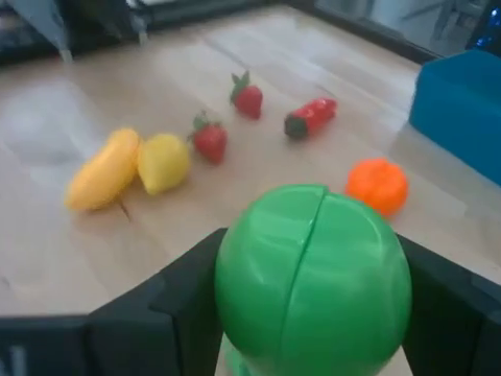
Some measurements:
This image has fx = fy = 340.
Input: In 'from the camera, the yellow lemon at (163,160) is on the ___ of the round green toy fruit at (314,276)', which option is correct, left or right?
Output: left
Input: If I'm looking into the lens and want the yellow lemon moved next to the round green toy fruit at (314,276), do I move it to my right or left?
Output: left
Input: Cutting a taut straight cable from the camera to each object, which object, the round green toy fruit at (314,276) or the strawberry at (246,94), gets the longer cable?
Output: the strawberry
